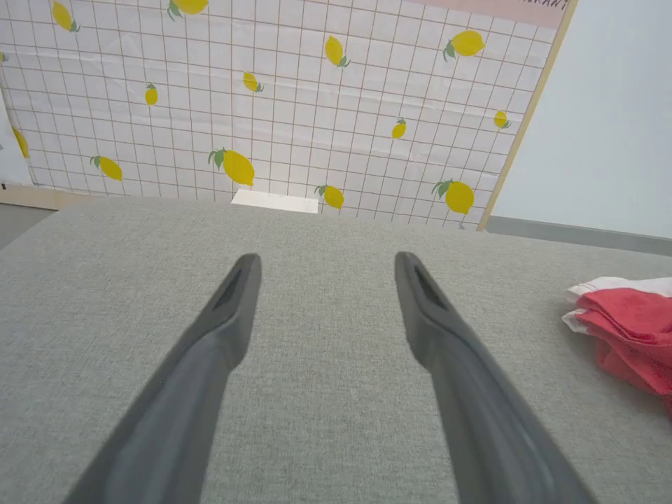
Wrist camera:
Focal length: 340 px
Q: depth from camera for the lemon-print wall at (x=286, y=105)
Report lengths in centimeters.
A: approx. 78.7 cm
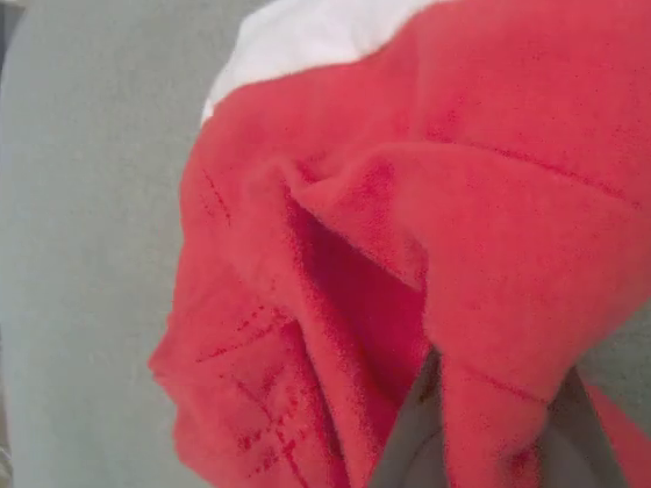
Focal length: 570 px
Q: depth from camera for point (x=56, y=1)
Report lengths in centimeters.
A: approx. 39.3 cm
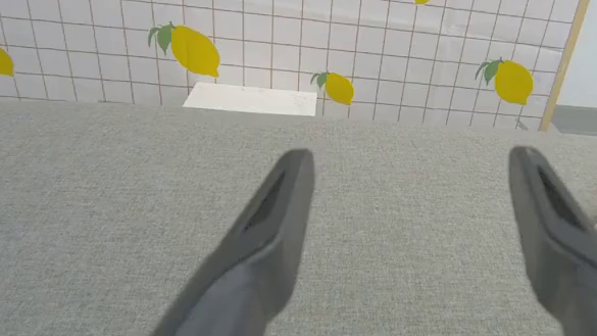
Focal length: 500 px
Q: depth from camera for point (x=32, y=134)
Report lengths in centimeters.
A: approx. 40.0 cm
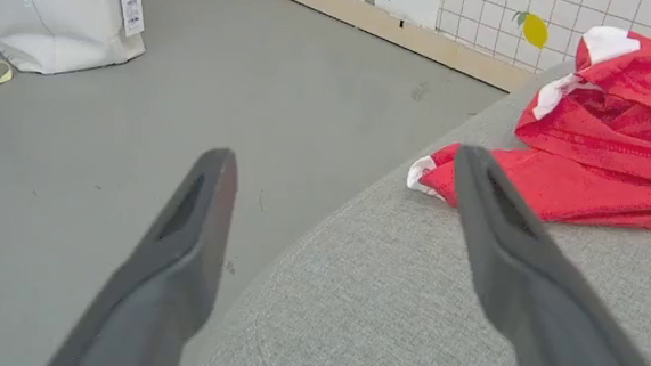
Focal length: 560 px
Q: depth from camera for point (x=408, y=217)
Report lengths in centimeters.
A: approx. 35.6 cm
